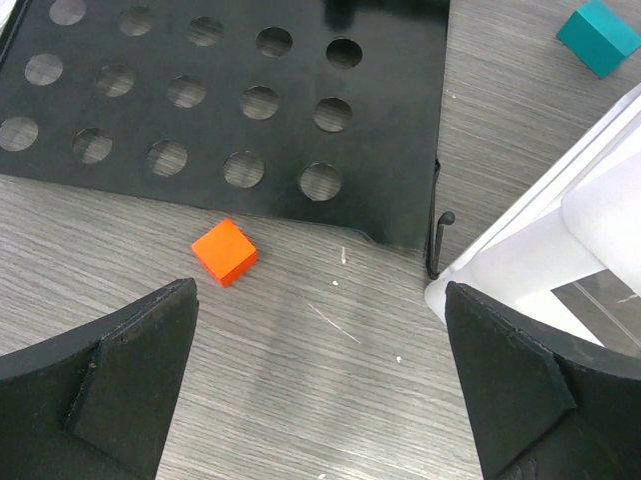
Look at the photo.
### does the tool need to go right to center on the teal cube @ x=597, y=35
Yes.

### Which way must you shift to be aligned with the black perforated plate @ x=113, y=97: left or right?
Left.

### find the forward offset of the black perforated plate @ x=113, y=97 from the fingertips along the tool axis
Round it.
~0.16 m.

### Does the orange cube @ x=225, y=250 sit on the left-hand side of the gripper in this picture?
Yes.

### How far ahead of the fingertips, in the direction they point, is the teal cube @ x=597, y=35? Round it.
~0.23 m.

